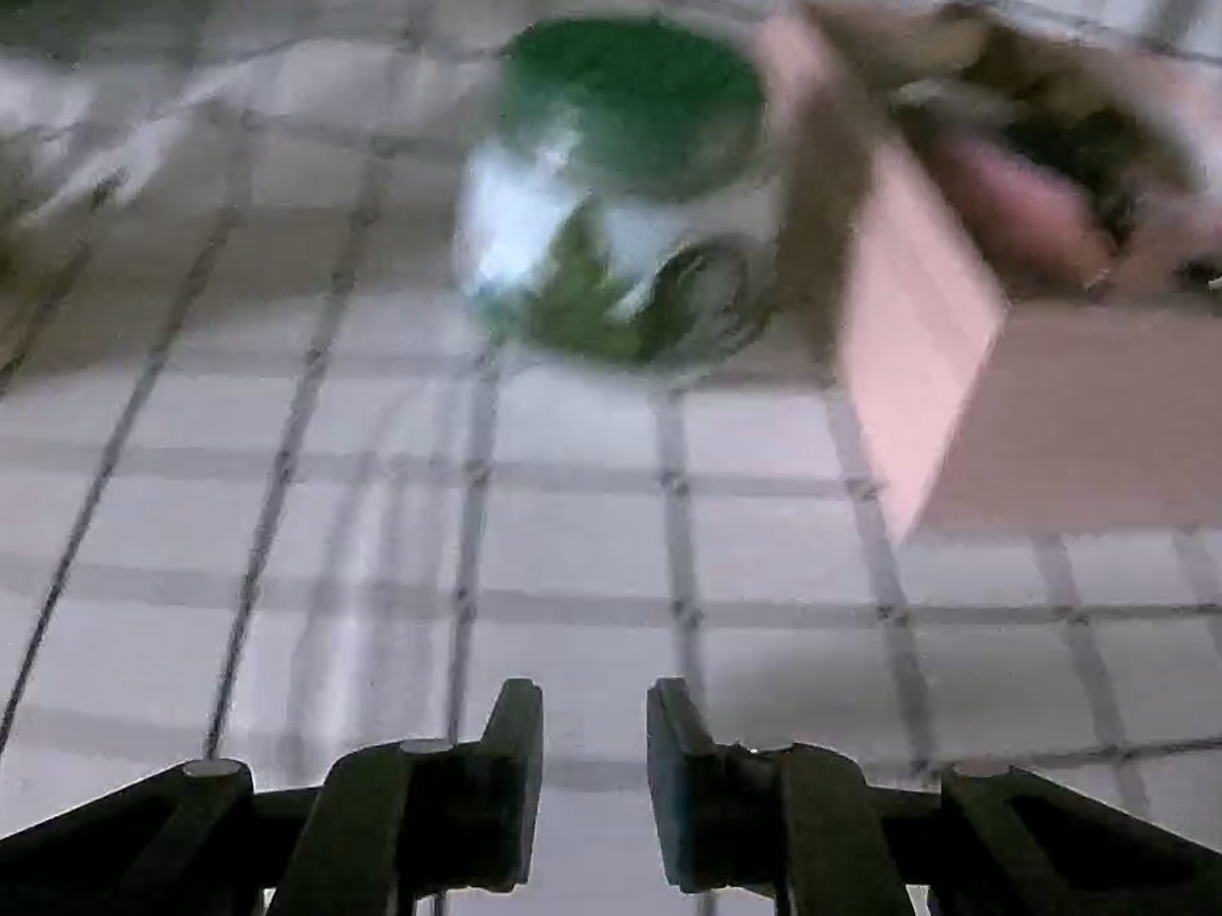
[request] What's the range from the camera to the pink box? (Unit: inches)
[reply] Roughly 7.6 inches.
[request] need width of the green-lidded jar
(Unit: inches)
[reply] My estimate is 2.9 inches.
